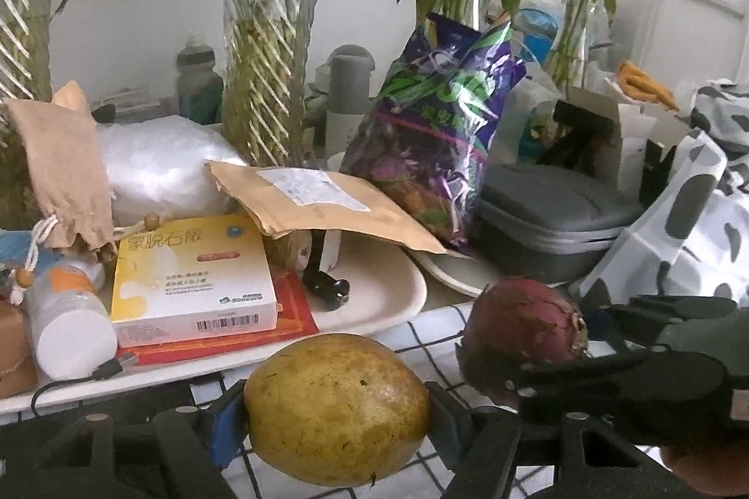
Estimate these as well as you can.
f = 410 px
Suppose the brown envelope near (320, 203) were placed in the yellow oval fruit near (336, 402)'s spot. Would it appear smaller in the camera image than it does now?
no
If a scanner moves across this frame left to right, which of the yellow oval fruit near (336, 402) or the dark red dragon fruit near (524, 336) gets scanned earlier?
the yellow oval fruit
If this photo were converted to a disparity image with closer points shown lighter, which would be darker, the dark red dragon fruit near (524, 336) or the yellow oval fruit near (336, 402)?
the dark red dragon fruit
